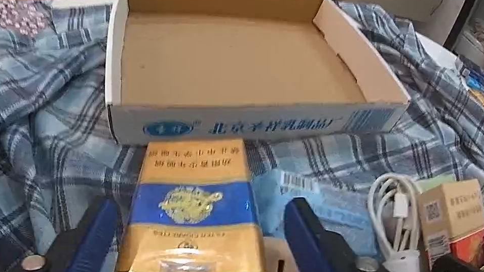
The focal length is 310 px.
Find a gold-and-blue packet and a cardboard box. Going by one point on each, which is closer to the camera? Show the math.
Gold-and-blue packet: pixel (191, 249), depth ≈ 10.8 cm
Cardboard box: pixel (202, 60), depth ≈ 27.9 cm
Compare the depths: 10.8 < 27.9
Closer: gold-and-blue packet
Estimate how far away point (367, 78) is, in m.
0.271
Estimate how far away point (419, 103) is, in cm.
26.4
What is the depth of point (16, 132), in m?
0.173
